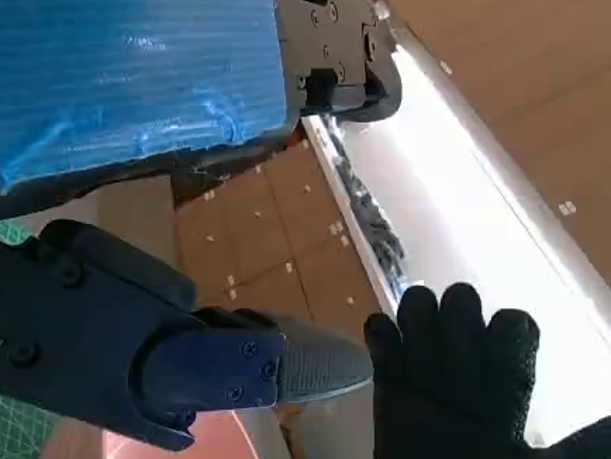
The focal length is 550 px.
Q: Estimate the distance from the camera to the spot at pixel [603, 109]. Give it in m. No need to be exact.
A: 2.2 m.
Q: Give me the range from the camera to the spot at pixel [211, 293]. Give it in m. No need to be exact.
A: 2.5 m.
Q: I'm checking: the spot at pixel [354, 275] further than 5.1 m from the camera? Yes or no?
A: No.
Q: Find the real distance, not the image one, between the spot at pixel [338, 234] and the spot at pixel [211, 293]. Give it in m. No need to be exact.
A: 0.6 m.
